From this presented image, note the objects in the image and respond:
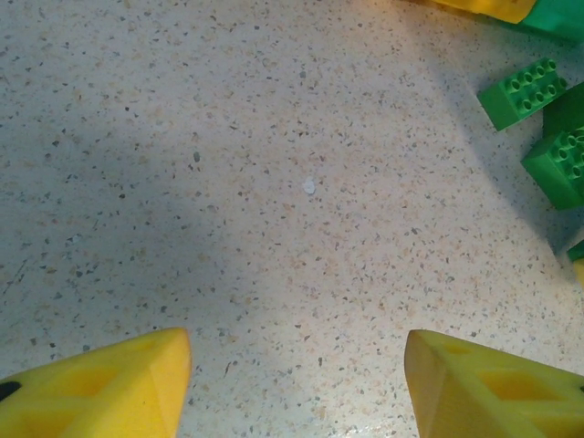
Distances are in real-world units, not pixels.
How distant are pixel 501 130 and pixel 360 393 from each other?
214 millimetres

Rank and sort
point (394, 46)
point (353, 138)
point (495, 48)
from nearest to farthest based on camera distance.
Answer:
1. point (353, 138)
2. point (394, 46)
3. point (495, 48)

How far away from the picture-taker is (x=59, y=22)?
177 millimetres

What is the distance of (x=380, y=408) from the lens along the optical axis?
19.1cm

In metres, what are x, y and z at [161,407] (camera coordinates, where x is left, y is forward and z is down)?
(0.028, 0.075, 0.040)

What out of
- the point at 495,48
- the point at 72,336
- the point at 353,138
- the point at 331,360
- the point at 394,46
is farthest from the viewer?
the point at 495,48

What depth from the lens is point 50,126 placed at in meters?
0.17

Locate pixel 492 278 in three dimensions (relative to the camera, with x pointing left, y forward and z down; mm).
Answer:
(-132, 233, 40)

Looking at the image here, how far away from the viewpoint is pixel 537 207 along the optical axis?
260 mm

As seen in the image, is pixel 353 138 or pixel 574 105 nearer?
pixel 353 138

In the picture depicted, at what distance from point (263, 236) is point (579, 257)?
0.741 feet

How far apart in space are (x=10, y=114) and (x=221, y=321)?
137 mm

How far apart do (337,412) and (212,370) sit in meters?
0.07

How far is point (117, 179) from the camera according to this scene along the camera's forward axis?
171 millimetres

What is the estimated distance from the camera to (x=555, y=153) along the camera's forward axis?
0.25m

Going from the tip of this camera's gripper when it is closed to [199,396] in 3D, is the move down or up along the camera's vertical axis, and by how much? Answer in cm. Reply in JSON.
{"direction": "down", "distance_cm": 4.8}

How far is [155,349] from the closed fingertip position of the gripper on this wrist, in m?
0.04

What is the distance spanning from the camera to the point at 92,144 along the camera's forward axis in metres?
0.17

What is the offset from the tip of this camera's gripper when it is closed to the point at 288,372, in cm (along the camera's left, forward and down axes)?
(0.3, 8.6, 4.4)

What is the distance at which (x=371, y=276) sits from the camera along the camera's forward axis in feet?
0.67

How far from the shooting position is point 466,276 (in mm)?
227

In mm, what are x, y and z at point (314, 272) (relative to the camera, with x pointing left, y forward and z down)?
(-12, 194, 29)

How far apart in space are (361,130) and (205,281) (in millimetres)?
131

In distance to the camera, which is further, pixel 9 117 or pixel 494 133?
pixel 494 133

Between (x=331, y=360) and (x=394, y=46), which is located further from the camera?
(x=394, y=46)

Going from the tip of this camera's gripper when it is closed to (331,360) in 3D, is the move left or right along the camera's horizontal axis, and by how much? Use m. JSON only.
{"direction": "right", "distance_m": 0.020}

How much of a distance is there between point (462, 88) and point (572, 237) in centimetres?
14.1
